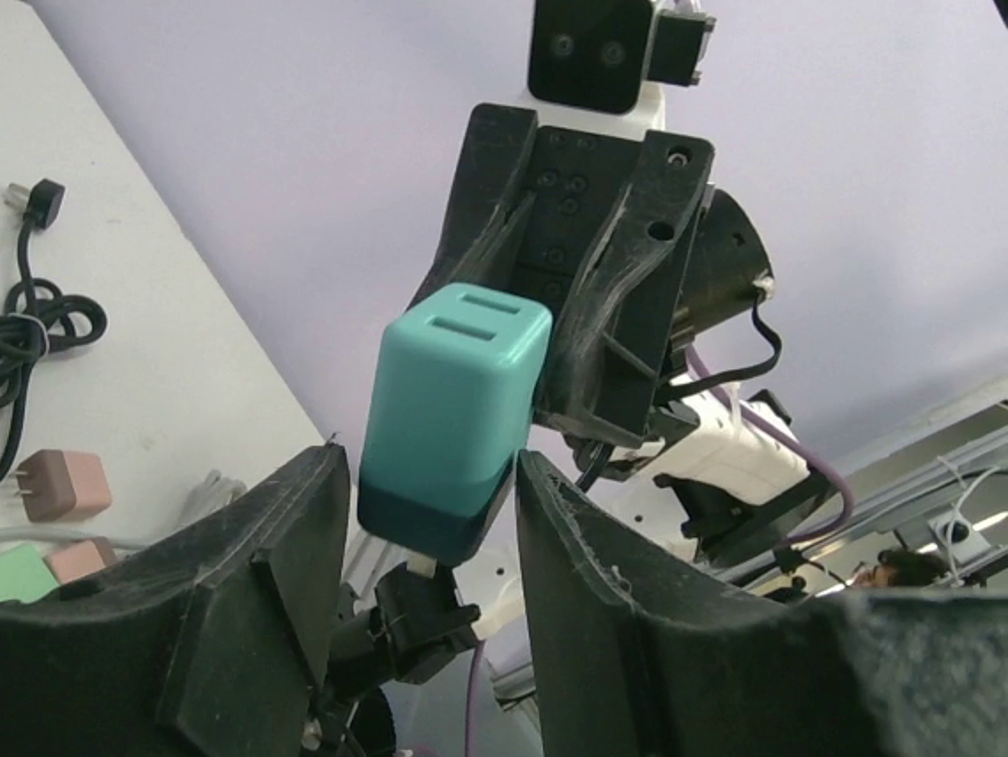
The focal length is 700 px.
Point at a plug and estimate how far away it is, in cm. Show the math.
Position in the image: (39, 206)
Opposite edges: (10, 187), (57, 211)
Span in pixels = sqrt((57 - 10)**2 + (211 - 187)**2) = 53 px
Physical span ~ 4.4 cm
Depth = focal length * physical span / span in pixels = 700 * 4.4 / 53 = 58.1 cm
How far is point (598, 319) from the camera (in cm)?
17.0
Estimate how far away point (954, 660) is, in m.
0.031
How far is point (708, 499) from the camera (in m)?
0.514
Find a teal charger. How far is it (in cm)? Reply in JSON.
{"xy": [464, 352], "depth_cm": 11.9}
